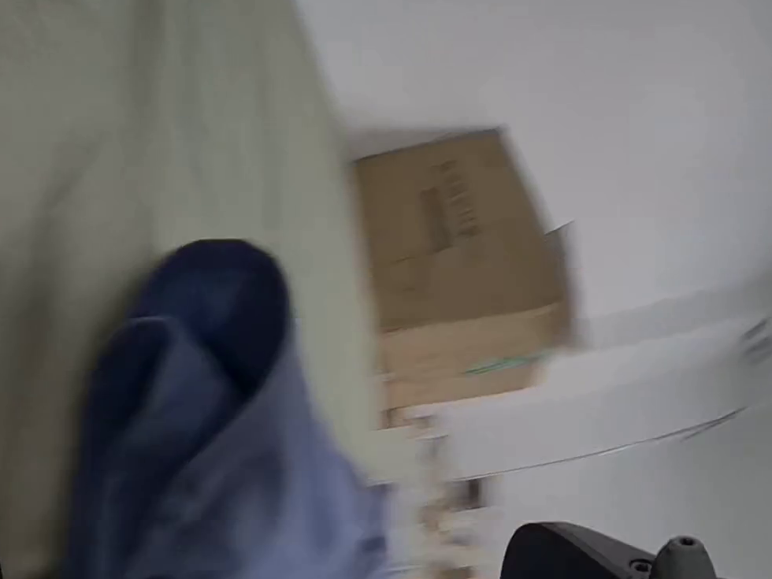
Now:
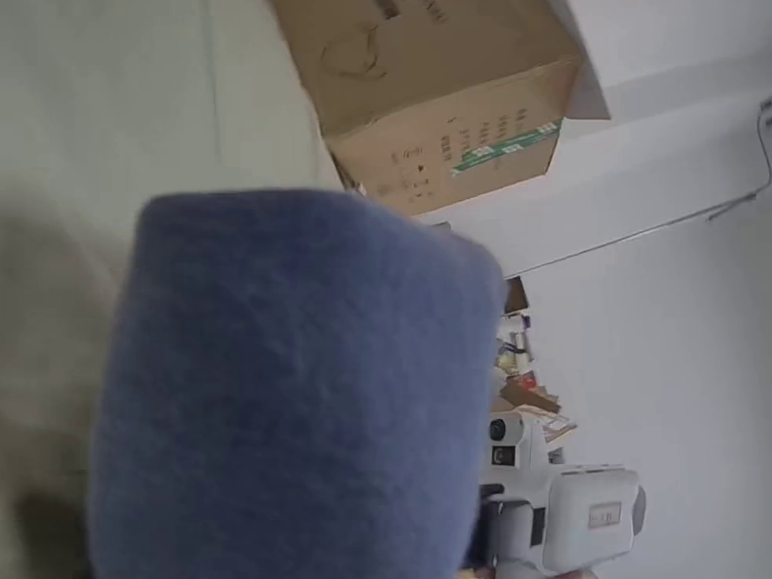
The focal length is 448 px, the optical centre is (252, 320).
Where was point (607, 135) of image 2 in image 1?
[596, 357]
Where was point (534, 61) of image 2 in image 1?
[539, 303]
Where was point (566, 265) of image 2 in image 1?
[538, 472]
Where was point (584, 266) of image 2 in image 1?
[553, 473]
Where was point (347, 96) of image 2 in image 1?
[395, 305]
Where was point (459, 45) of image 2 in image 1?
[486, 283]
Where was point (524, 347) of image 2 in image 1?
[470, 541]
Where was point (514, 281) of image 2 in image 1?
[480, 480]
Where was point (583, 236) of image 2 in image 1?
[556, 445]
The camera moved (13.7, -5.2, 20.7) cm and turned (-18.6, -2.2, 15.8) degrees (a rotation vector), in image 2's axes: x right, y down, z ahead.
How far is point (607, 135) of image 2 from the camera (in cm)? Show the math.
Match in image 1: (596, 357)
Lens distortion: too large to triangulate
Estimated depth ≈ 173.8 cm
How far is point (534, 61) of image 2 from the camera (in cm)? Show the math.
Match in image 1: (539, 303)
Lens distortion: too large to triangulate
Estimated depth ≈ 56.6 cm
